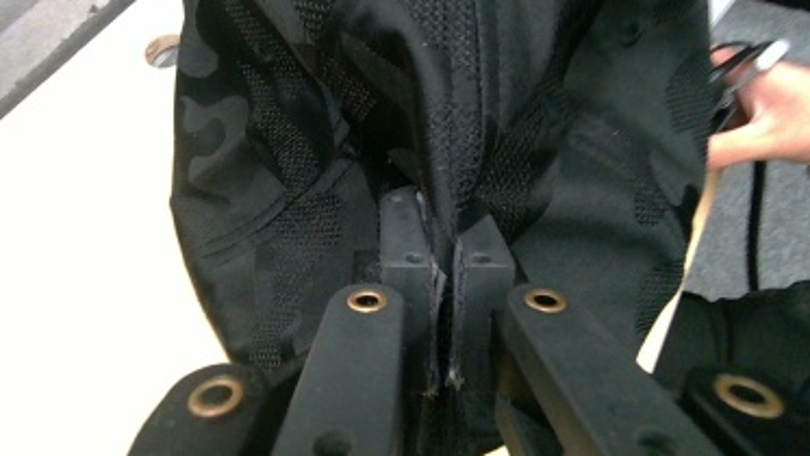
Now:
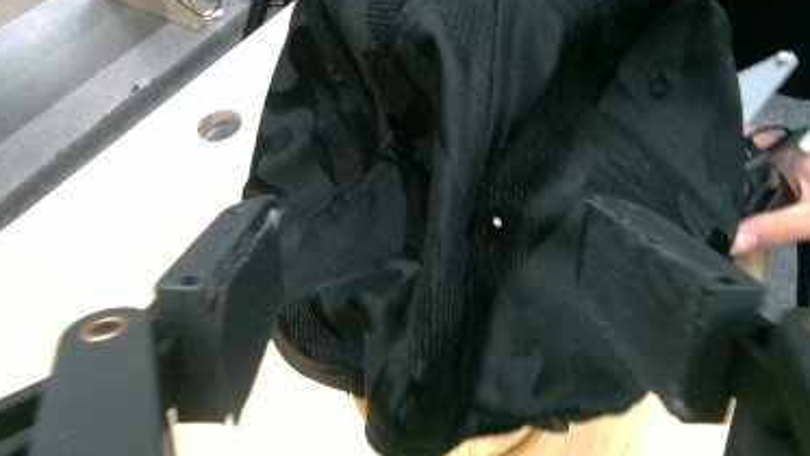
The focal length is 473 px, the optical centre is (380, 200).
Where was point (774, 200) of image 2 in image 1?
[726, 121]
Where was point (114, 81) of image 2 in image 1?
[69, 1]
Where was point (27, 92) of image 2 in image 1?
out of view
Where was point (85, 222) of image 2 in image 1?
[31, 160]
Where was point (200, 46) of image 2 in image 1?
out of view
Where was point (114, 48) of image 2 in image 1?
out of view
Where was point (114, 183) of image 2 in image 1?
[58, 117]
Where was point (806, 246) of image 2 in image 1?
[758, 167]
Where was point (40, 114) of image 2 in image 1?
out of view
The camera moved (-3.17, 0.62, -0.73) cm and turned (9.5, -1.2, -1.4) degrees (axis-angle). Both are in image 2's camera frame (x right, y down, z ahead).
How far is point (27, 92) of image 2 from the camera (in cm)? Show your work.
Same point in image 1: out of view, so can't triangulate
Estimated depth ≈ 150.0 cm
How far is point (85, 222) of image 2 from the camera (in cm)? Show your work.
Same point in image 1: (31, 160)
Lens distortion: small
Corrected for the turn = (31, 160) rotated by (-9.5, 1.2, 1.4) degrees = (47, 230)
Disparity in x = 47 - 85 = -38 px
Pixels from centre = 47 - 380 = -333 px
Depth = (focal length · move right - pixels from centre · move ahead) / disparity = (473 · (-3.17) - (-333) · (-0.73)) / (-38) = (-1499.41 - 243.09) / (-38) = -1742.5 / (-38) = 45.9 cm
